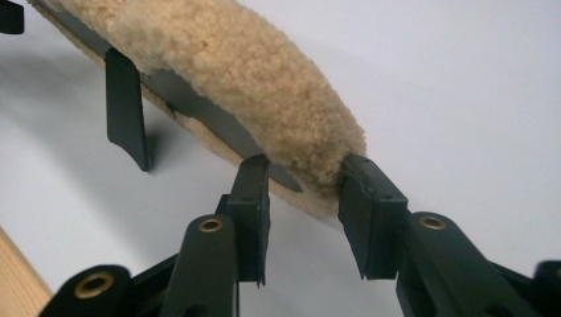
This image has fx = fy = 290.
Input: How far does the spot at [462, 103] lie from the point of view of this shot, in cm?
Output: 23.2cm
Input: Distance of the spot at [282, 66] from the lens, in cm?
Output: 8.6cm
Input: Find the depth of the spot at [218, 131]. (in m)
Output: 0.189m
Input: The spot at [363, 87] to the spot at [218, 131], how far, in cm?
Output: 13.2cm
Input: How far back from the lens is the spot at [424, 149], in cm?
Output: 20.9cm
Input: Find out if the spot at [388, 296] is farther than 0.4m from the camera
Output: no
